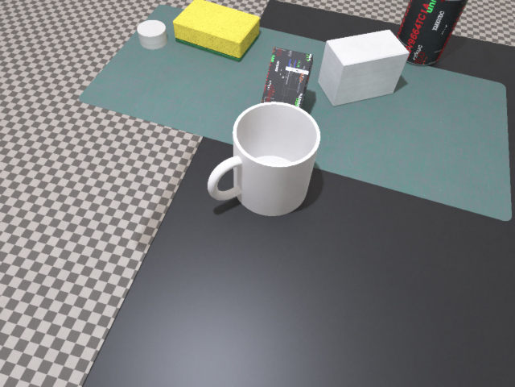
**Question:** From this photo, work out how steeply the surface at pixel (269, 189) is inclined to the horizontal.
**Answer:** 90°.

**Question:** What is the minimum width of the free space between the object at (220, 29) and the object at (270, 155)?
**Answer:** 7.2 inches.

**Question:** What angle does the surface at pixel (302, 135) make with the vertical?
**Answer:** 0°.

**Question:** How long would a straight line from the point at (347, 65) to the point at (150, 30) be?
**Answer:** 11.9 inches.

